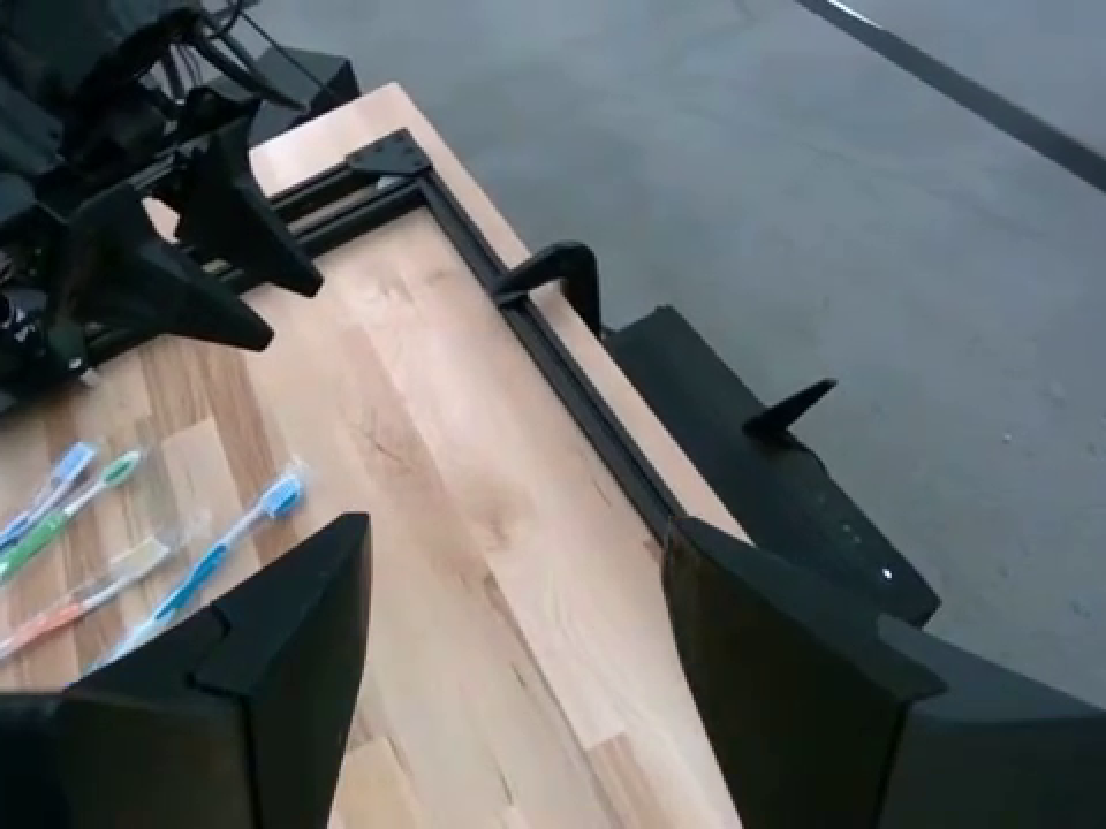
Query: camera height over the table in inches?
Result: 17.0 inches
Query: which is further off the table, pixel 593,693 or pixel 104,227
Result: Pixel 104,227
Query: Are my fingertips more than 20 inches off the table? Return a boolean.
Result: False
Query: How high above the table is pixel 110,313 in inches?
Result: 9.6 inches
